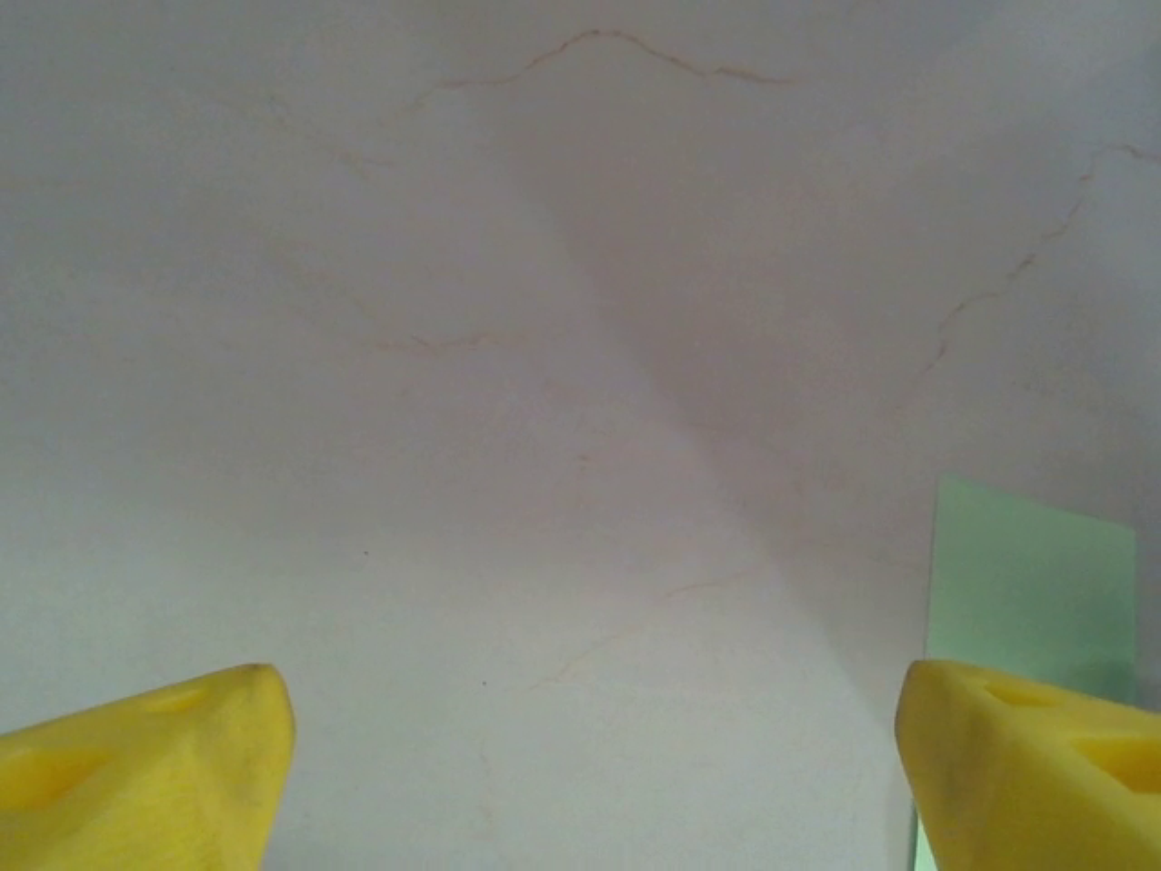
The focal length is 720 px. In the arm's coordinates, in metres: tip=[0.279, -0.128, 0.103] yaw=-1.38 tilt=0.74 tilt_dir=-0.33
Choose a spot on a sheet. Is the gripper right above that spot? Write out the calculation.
Sheet: pixel (1027, 585)
Where the gripper would land: (442, 637)
Offset right in the picture ≈ 0.208 m
Offset up in the picture ≈ 0.007 m
Picture right, in the arm's axes = (cos(yaw), sin(yaw)) = (cos(-1.38), sin(-1.38)) = (0.190, -0.982)
Picture up, in the arm's axes = (-sin(yaw), cos(yaw)) = (0.982, 0.190)
Move = offset right × picture right + offset up × picture up = 0.208 × (0.190, -0.982) + 0.007 × (0.982, 0.190) = (0.046, -0.203) m
New position = tip + move = (0.279, -0.128) + (0.046, -0.203) = (0.325, -0.331) m
Length of the move = √(0.046² + (-0.203)²) = 0.208 m
Lined up (within 0.02 m)? 0.208 ≥ 0.02, so no
